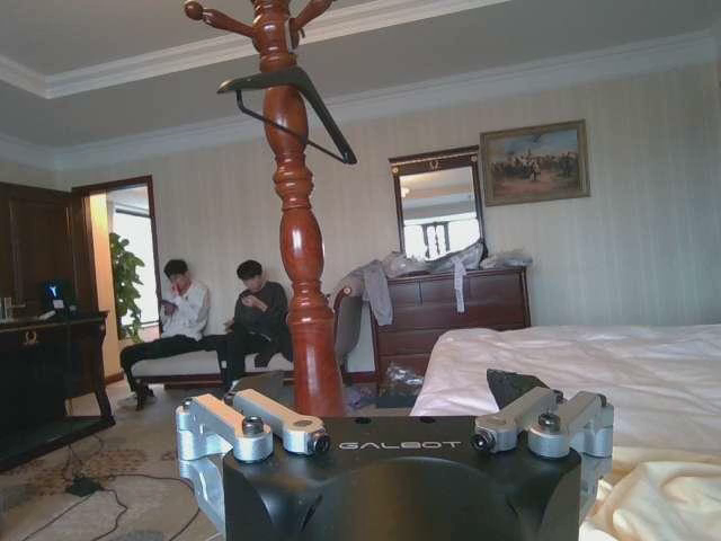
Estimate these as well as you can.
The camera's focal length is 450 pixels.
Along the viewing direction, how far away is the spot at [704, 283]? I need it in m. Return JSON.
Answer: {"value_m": 3.37}
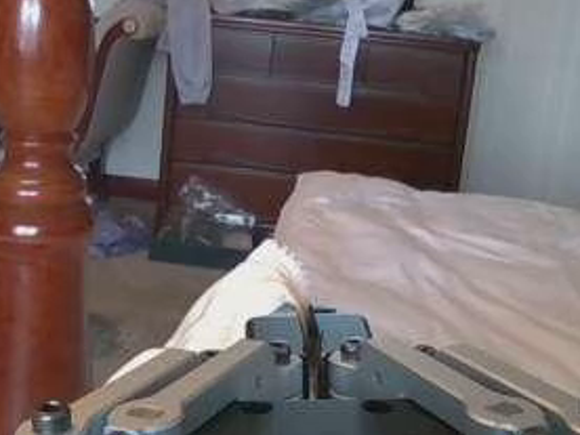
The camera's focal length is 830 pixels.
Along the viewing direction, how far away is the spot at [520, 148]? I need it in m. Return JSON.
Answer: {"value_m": 3.65}
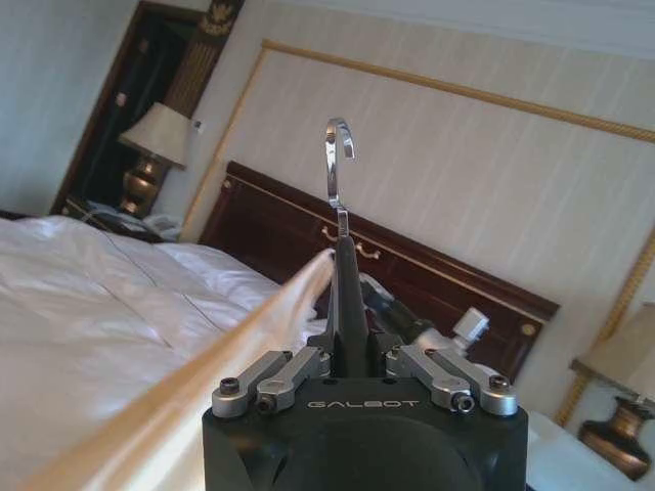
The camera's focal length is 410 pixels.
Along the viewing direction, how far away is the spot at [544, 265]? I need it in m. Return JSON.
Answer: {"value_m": 1.74}
